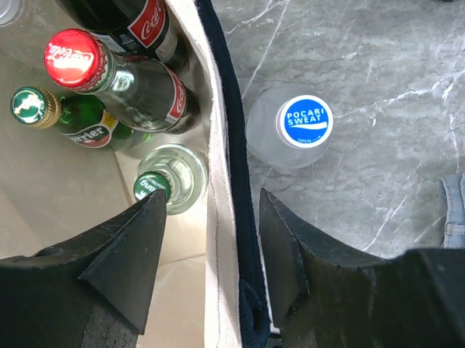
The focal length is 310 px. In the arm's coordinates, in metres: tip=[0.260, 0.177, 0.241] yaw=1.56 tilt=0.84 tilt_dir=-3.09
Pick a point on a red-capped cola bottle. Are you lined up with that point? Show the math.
Red-capped cola bottle: at (119, 7)
Spot straight below the gripper: (210, 197)
Offset right in the image: about -0.064 m
Offset up in the image: about 0.114 m
Image right, in the arm's axes = (cos(yaw), sin(yaw)) = (cos(1.56), sin(1.56)) = (0.011, 1.000)
Image up, in the arm's axes = (-sin(yaw), cos(yaw)) = (-1.000, 0.011)
Move = offset right * image right + offset up * image up = -0.064 * (0.011, 1.000) + 0.114 * (-1.000, 0.011) = (-0.115, -0.063) m
Target = tip + move = (0.260, 0.177) + (-0.115, -0.063) = (0.145, 0.114) m
Length of the move = sqrt((-0.115)^2 + (-0.063)^2) = 0.131 m
Lined up (within 0.02 m)? 0.131 >= 0.02, so no
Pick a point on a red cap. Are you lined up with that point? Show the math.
Red cap: at (76, 61)
Spot straight below the gripper: (210, 197)
Offset right in the image: about -0.058 m
Offset up in the image: about 0.062 m
Image right, in the arm's axes = (cos(yaw), sin(yaw)) = (cos(1.56), sin(1.56)) = (0.011, 1.000)
Image up, in the arm's axes = (-sin(yaw), cos(yaw)) = (-1.000, 0.011)
Move = offset right * image right + offset up * image up = -0.058 * (0.011, 1.000) + 0.062 * (-1.000, 0.011) = (-0.063, -0.057) m
Target = tip + move = (0.260, 0.177) + (-0.063, -0.057) = (0.197, 0.120) m
Length of the move = sqrt((-0.063)^2 + (-0.057)^2) = 0.085 m
Lined up (within 0.02 m)? 0.085 >= 0.02, so no
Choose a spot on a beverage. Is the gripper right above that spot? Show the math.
Beverage: at (174, 169)
Spot straight below the gripper: (210, 197)
Offset right in the image: about -0.040 m
Offset up in the image: about 0.007 m
Image right, in the arm's axes = (cos(yaw), sin(yaw)) = (cos(1.56), sin(1.56)) = (0.011, 1.000)
Image up, in the arm's axes = (-sin(yaw), cos(yaw)) = (-1.000, 0.011)
Move = offset right * image right + offset up * image up = -0.040 * (0.011, 1.000) + 0.007 * (-1.000, 0.011) = (-0.007, -0.040) m
Target = tip + move = (0.260, 0.177) + (-0.007, -0.040) = (0.253, 0.137) m
Length of the move = sqrt((-0.007)^2 + (-0.040)^2) = 0.041 m
Lined up (within 0.02 m)? 0.041 >= 0.02, so no
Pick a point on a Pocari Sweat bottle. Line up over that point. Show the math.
Pocari Sweat bottle: at (289, 120)
Spot straight below the gripper: (210, 197)
Offset right in the image: about 0.041 m
Offset up in the image: about 0.039 m
Image right, in the arm's axes = (cos(yaw), sin(yaw)) = (cos(1.56), sin(1.56)) = (0.011, 1.000)
Image up, in the arm's axes = (-sin(yaw), cos(yaw)) = (-1.000, 0.011)
Move = offset right * image right + offset up * image up = 0.041 * (0.011, 1.000) + 0.039 * (-1.000, 0.011) = (-0.039, 0.041) m
Target = tip + move = (0.260, 0.177) + (-0.039, 0.041) = (0.221, 0.218) m
Length of the move = sqrt((-0.039)^2 + 0.041^2) = 0.057 m
Lined up before the move (within 0.02 m)? 0.057 >= 0.02, so no
